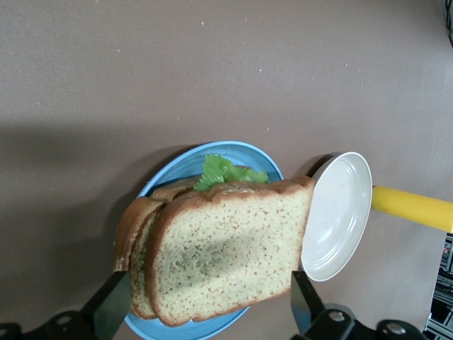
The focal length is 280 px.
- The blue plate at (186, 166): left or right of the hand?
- In the photo, the blue plate at (186, 166) is found to the left of the gripper.
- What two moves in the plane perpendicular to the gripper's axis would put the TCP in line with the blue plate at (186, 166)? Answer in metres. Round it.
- The in-plane displacement from the gripper axis to the blue plate at (186, 166) amounts to 0.03 metres left and 0.06 metres up.
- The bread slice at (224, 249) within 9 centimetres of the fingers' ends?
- yep
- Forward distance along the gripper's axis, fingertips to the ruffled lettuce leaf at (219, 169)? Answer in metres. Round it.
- In the gripper's forward direction, the gap from the tips to the ruffled lettuce leaf at (219, 169) measures 0.07 metres.
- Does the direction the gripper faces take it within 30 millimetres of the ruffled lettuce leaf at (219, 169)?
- nope
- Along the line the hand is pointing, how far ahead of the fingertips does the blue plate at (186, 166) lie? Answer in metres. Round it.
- Measured along the approach axis, the fingertips are short of the blue plate at (186, 166) by 0.08 metres.
